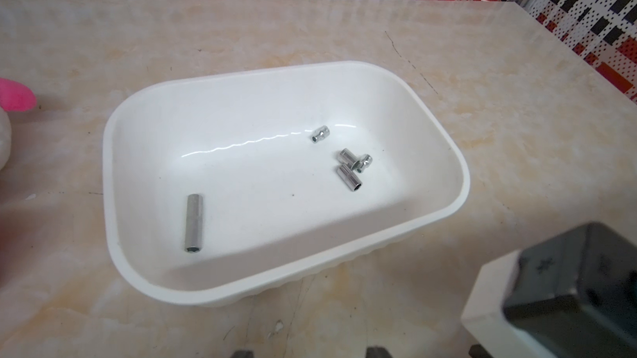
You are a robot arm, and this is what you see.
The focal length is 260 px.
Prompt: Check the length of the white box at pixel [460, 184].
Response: Roughly 24.5 centimetres.

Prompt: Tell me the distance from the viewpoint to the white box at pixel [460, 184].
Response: Roughly 19.6 centimetres.

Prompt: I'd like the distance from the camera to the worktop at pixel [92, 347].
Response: Roughly 16.9 centimetres.

